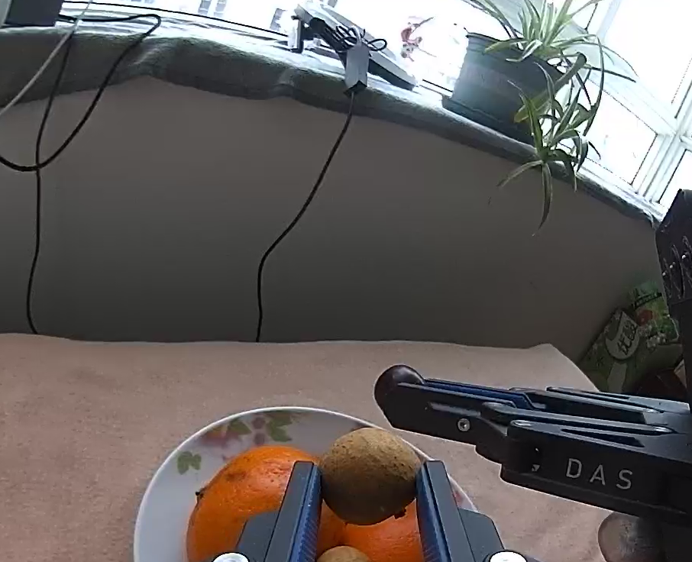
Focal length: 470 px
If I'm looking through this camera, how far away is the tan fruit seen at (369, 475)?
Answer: Roughly 111 mm from the viewpoint.
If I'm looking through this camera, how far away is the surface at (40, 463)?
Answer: Roughly 200 mm from the viewpoint.
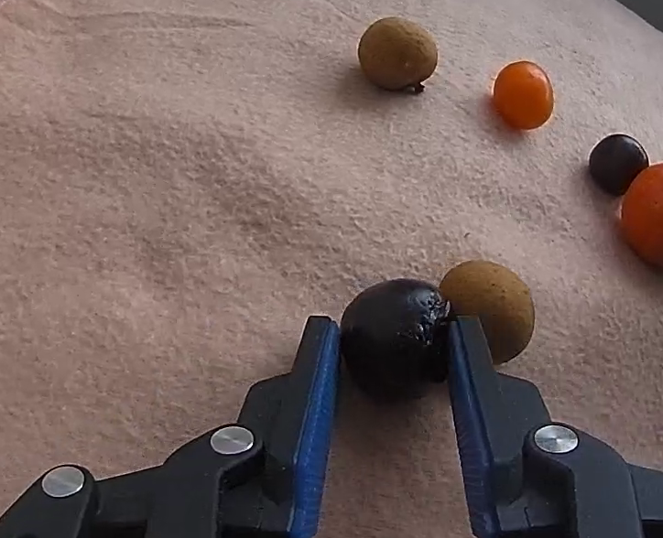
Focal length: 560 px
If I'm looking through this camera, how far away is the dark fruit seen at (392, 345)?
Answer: Roughly 118 mm from the viewpoint.
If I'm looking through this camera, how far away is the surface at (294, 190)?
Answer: Roughly 156 mm from the viewpoint.
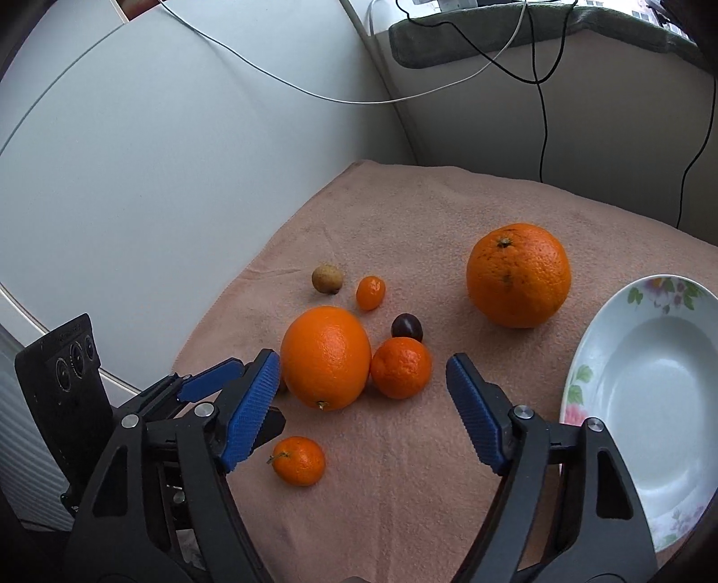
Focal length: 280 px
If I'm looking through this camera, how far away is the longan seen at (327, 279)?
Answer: Roughly 257 mm from the viewpoint.
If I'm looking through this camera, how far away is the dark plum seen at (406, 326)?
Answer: Roughly 194 mm from the viewpoint.
